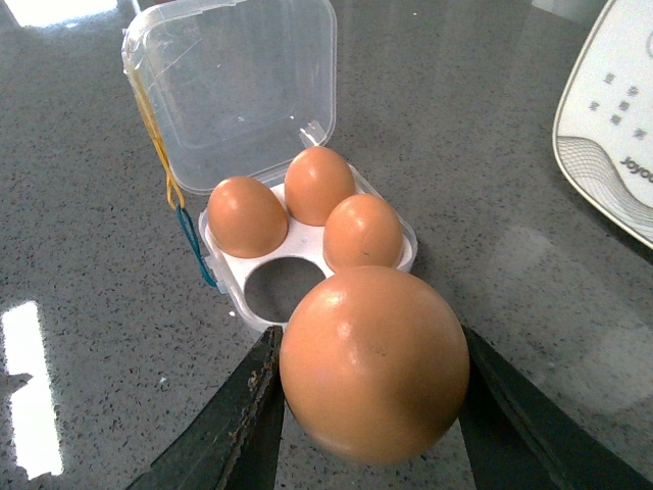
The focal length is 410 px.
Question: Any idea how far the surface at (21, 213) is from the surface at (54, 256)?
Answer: 6.0 cm

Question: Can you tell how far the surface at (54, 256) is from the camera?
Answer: 26.7 cm

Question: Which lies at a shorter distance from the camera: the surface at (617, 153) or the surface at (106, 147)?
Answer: The surface at (617, 153)

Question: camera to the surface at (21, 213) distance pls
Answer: 29.5 cm

